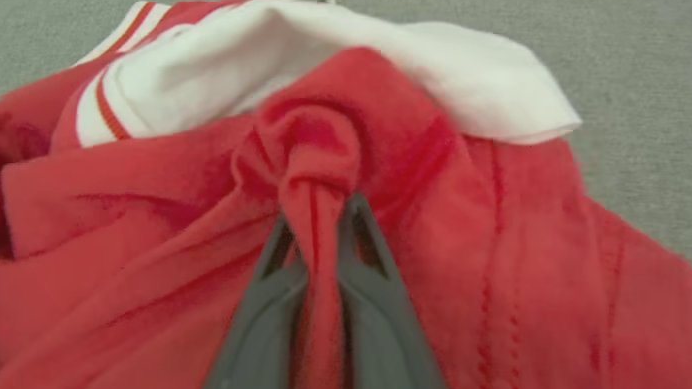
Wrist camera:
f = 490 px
* **distance from camera to the spot at pixel (x=606, y=175) (millimetres):** 160
* **the spot at pixel (x=597, y=41) depth (millimetres):** 196
* **the spot at pixel (x=624, y=145) depth estimate (millimetres):** 167
